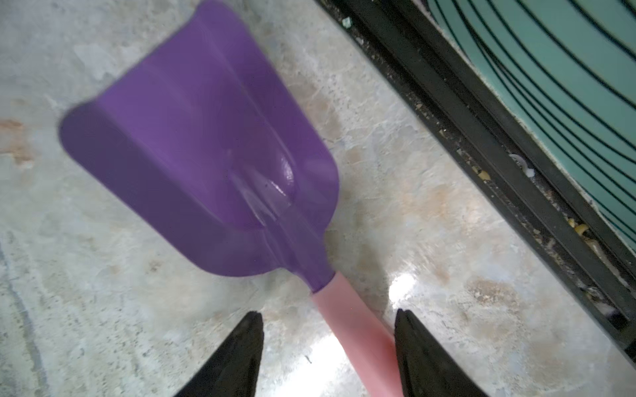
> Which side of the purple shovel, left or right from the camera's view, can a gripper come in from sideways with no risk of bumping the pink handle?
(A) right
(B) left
(B)
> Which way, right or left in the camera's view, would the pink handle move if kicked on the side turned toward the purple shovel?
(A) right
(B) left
(A)
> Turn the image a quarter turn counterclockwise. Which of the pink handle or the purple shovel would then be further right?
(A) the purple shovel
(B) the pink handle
(B)
